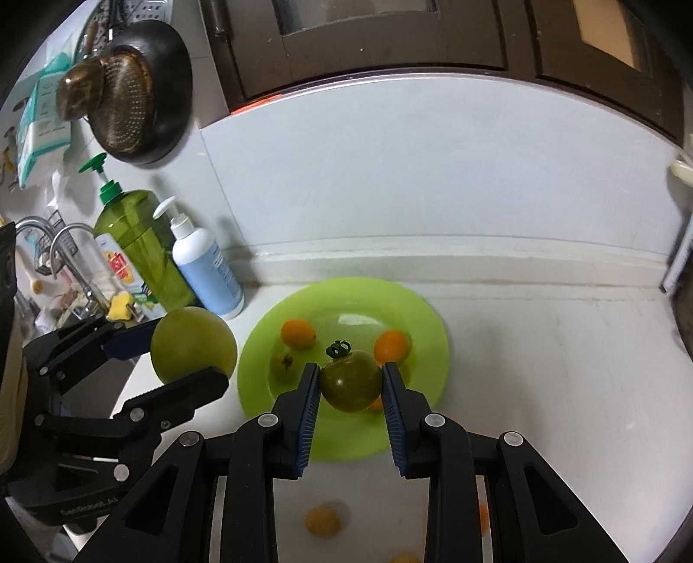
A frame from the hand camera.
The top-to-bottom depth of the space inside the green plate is 16 millimeters.
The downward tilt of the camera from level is 40°.
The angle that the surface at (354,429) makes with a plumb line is 71°.
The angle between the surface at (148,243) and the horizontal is 88°.
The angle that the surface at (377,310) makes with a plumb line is 66°.
